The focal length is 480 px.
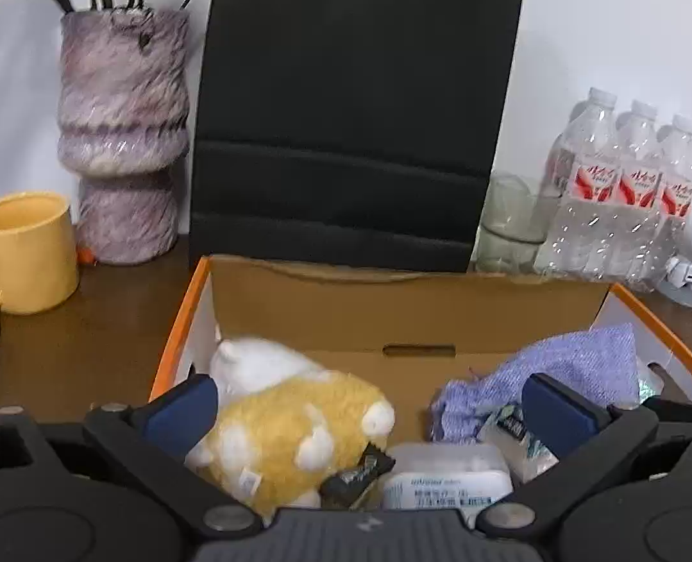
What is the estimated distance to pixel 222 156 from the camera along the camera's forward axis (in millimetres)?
385

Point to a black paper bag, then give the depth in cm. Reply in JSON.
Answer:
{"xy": [354, 105], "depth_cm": 37.1}

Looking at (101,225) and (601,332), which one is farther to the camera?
(101,225)

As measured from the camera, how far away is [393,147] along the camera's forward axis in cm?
38.4

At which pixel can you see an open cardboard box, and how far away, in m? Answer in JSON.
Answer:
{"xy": [406, 305], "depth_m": 0.342}

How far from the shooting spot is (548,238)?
49.2 cm

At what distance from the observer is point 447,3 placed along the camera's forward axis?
0.330m

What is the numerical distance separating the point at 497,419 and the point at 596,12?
452 mm

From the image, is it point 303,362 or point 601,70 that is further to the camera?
point 601,70

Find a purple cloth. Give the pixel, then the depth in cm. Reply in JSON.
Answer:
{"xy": [573, 369], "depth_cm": 26.4}

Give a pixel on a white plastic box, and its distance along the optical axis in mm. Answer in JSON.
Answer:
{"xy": [447, 475], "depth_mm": 207}

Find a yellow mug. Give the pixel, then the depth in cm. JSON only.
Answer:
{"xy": [20, 253], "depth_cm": 31.7}

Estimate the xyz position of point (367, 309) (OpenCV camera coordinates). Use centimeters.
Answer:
(1.5, 2.0, 34.1)

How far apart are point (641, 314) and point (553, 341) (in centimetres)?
11.6

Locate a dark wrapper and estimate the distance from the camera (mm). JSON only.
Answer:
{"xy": [357, 475], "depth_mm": 204}

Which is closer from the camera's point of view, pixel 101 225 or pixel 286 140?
pixel 286 140

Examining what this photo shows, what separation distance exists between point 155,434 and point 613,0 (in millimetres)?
577

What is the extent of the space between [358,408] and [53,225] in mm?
288

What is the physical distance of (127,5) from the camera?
1.059 ft

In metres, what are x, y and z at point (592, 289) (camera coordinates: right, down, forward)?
(0.201, 0.009, 0.355)

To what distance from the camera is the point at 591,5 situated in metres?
0.414

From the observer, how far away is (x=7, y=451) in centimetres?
7.4

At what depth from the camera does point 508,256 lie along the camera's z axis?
0.492 meters
